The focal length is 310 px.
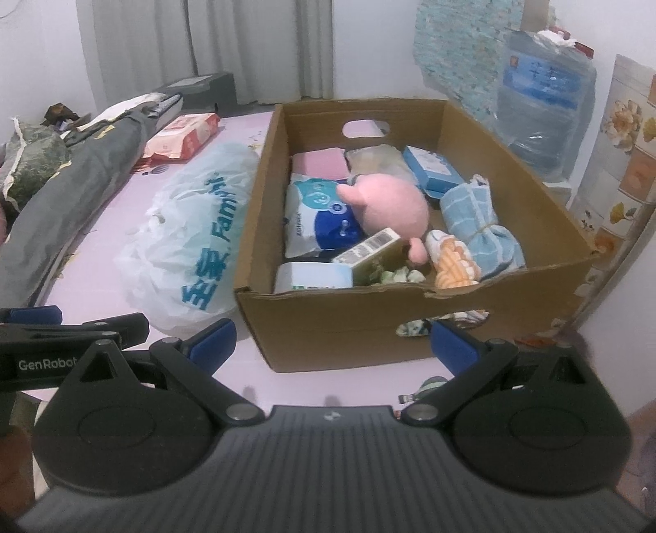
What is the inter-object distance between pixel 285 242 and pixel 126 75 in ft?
10.262

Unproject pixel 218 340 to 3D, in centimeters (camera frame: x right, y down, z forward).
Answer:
(-4.2, 3.3, 10.6)

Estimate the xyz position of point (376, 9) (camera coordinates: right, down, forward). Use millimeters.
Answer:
(297, -1673, 1599)

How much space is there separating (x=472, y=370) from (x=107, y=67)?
3.521m

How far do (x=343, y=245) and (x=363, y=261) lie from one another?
0.246ft

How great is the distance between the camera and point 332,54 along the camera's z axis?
202.8 centimetres

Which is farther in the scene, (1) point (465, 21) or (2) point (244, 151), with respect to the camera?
(1) point (465, 21)

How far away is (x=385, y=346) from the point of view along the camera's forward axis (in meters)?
0.214

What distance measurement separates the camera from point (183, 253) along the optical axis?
228 mm

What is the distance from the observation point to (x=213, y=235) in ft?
0.776

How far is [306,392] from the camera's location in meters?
0.230

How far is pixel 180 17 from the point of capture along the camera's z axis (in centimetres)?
178.1

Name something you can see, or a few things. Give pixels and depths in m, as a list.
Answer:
- cardboard box (545, 213): 0.237 m

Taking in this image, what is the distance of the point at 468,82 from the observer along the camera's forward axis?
48.22 inches

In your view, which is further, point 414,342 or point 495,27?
point 495,27

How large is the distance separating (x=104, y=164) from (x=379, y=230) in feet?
1.768

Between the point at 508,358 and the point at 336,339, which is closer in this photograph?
the point at 508,358

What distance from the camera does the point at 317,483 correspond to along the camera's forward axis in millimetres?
39
